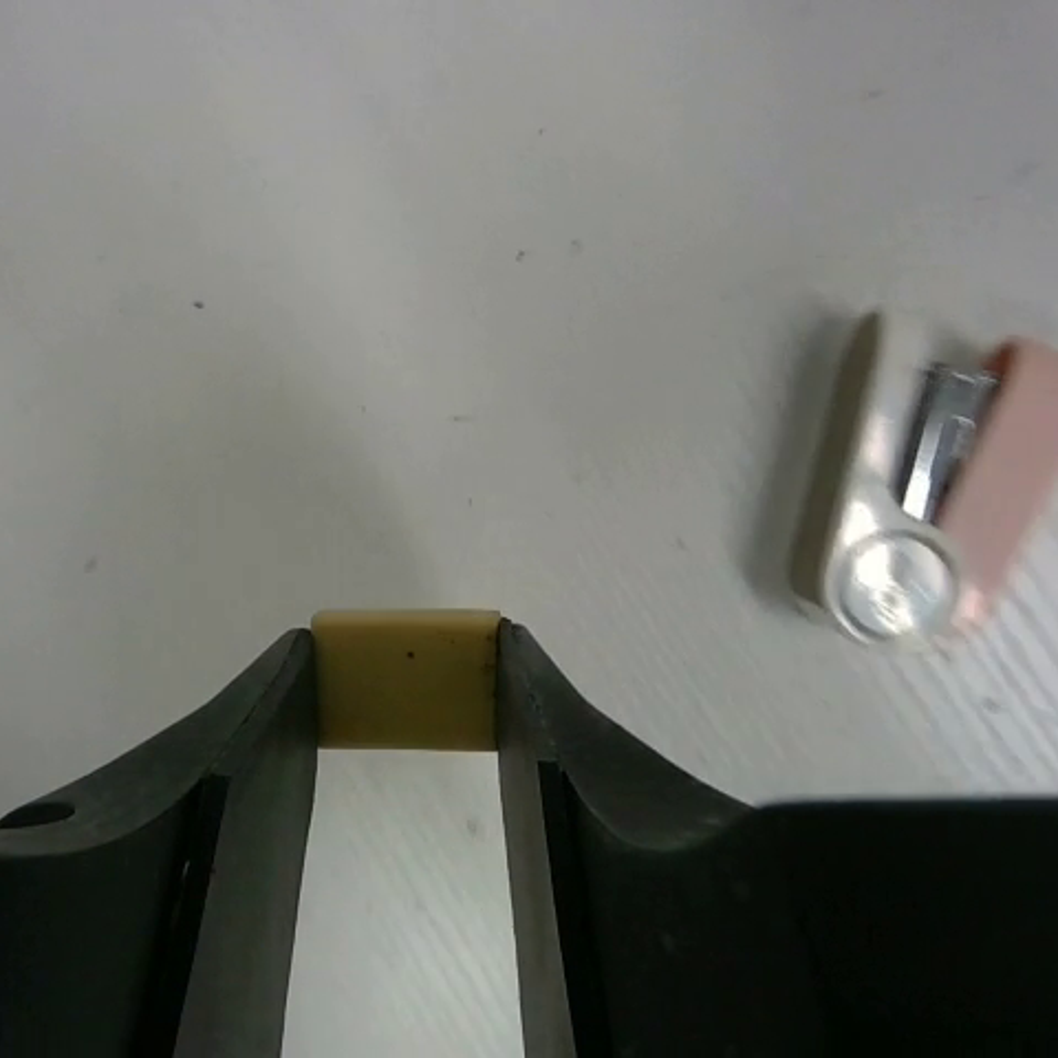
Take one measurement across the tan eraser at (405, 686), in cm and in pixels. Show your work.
Real size ≈ 2.3 cm
Endpoints: (405, 611), (405, 748)
Apparent size = 748 − 611 = 137 px
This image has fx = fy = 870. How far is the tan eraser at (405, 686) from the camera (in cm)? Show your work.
Distance from the camera = focal length × real size / apparent size = 870 × 2.3 / 137 = 14.6 cm
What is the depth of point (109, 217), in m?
0.211
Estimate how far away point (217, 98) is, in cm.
20.4
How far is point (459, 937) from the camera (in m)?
0.205
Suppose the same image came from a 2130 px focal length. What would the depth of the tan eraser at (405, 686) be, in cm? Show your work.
Distance from the camera = focal length × real size / apparent size = 2130 × 2.3 / 137 = 35.8 cm
